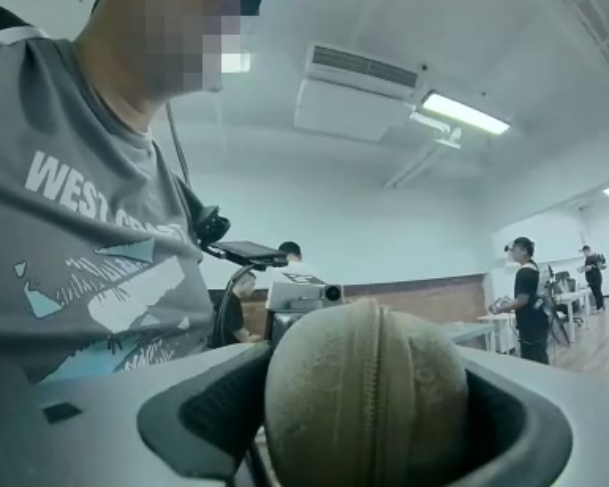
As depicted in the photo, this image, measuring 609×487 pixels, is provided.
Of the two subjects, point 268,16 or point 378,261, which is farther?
point 378,261

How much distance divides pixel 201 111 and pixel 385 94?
216.0 cm

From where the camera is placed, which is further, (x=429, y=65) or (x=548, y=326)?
(x=429, y=65)

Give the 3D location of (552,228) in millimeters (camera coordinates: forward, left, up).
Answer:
(3879, -5879, 307)

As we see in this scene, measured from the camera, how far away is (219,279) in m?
2.953

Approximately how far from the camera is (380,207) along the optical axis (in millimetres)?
3321

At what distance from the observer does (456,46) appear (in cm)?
164.6

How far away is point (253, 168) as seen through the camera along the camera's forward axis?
3.131 meters

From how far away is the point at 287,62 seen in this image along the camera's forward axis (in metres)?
2.057

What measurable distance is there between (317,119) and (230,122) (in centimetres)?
135.1

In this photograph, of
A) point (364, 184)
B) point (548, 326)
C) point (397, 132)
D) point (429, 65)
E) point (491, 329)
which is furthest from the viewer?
point (364, 184)

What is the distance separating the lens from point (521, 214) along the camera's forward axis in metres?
2.809

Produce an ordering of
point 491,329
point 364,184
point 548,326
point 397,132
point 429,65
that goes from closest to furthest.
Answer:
point 548,326 < point 429,65 < point 491,329 < point 397,132 < point 364,184

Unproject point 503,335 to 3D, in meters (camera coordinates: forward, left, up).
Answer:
(3.028, -3.262, -1.619)

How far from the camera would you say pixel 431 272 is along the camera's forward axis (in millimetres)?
3267

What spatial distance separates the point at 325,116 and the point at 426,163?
60.92 inches

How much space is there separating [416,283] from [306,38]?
3.347 m

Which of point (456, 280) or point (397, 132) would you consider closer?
point (397, 132)

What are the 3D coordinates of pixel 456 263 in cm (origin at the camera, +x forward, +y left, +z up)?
(336.6, -243.1, -34.3)

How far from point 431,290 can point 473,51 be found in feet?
10.480

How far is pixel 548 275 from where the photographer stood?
60.85 inches

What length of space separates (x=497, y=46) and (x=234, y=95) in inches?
115.01

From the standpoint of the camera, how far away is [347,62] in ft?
4.859
